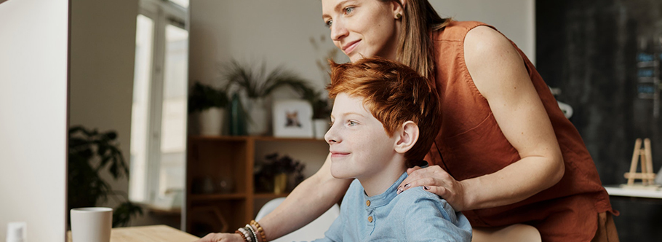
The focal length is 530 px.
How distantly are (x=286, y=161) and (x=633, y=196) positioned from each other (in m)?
2.41

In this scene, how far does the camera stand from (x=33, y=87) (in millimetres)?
651

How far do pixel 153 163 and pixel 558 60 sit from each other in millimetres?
3806

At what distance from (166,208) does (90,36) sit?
117cm

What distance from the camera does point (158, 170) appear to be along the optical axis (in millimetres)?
3347

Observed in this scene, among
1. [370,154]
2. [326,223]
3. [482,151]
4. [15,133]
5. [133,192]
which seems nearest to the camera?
[15,133]

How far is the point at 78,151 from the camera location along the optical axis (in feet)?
9.81

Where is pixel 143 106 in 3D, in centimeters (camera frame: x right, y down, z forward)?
(-117, -9, 330)

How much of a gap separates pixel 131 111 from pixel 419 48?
256 cm

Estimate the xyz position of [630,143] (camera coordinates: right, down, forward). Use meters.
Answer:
(2.46, 0.18, 4.41)

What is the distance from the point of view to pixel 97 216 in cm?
100

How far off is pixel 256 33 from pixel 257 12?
18 centimetres

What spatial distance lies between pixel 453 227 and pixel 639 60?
14.3ft

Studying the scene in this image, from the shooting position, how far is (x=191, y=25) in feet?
13.2

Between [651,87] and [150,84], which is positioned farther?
[651,87]

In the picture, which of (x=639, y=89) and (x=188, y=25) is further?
(x=639, y=89)

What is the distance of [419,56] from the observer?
1.08 meters

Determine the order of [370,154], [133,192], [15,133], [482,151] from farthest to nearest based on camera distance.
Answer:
[133,192], [482,151], [370,154], [15,133]

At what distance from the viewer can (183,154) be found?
343cm

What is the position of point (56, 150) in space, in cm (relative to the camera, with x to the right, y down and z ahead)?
(-32, 3, 62)

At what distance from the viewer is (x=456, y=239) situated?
2.34ft

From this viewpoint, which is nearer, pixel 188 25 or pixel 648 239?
pixel 188 25

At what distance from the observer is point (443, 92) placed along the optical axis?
42.5 inches
